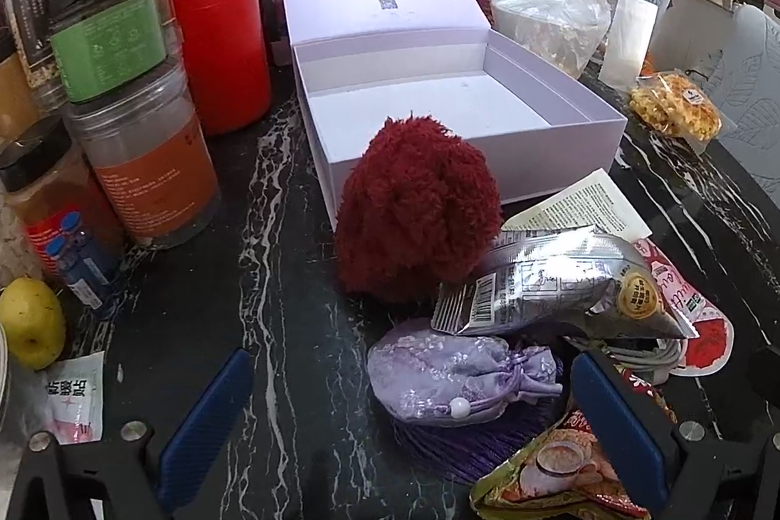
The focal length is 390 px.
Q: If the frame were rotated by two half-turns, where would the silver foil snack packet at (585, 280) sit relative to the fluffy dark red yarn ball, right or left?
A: right
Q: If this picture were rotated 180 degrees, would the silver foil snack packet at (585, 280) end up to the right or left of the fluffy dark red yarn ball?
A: left
